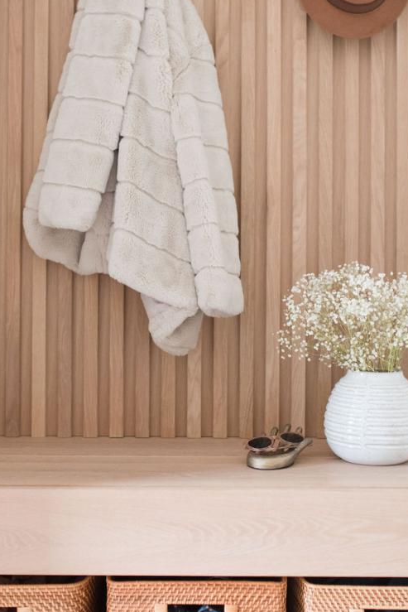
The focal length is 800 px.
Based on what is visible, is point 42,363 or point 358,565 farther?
point 42,363

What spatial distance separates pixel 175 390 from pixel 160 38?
85 centimetres

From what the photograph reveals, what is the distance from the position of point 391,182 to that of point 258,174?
0.34 m

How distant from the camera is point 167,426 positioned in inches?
79.6

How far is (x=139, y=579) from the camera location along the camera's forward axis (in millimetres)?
1632

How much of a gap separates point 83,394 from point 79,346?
12 cm

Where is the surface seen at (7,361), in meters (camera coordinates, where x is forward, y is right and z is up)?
(2.02, -0.50, -0.14)

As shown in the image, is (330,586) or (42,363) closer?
(330,586)

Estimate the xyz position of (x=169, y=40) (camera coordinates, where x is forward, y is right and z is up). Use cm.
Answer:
(188, -8, 62)

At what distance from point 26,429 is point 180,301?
55 cm

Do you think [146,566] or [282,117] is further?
[282,117]

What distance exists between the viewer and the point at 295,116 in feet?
6.63

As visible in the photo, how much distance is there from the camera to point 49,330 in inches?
79.9

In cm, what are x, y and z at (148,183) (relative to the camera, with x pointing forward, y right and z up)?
(183, -13, 28)

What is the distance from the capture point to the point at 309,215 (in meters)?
2.03

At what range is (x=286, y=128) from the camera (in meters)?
2.03

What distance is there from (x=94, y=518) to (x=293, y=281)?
2.67ft

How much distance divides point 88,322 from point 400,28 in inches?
42.6

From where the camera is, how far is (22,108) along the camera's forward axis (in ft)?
6.65

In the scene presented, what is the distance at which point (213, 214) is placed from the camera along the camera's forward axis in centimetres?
183

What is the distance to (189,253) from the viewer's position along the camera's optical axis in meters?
1.86
